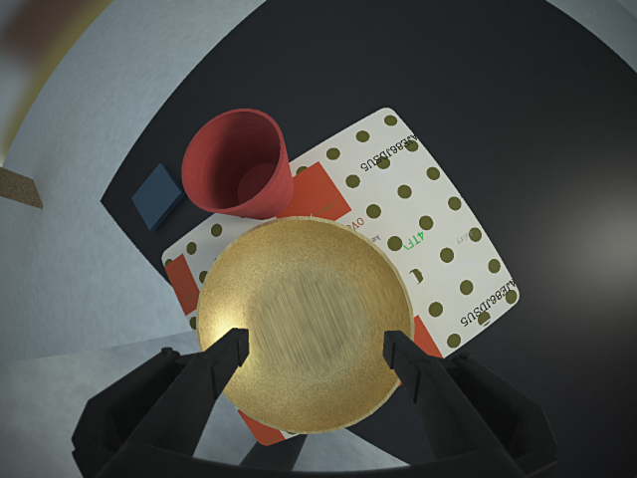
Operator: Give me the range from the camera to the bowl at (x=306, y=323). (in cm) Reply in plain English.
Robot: Depth: 25.4 cm.
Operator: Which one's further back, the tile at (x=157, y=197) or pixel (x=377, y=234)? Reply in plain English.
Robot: That would be the tile at (x=157, y=197).
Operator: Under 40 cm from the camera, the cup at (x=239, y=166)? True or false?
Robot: true
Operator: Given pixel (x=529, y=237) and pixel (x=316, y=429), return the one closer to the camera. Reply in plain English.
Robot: Pixel (x=316, y=429) is in front.
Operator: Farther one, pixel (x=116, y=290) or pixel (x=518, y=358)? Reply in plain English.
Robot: Pixel (x=116, y=290) is the more distant one.
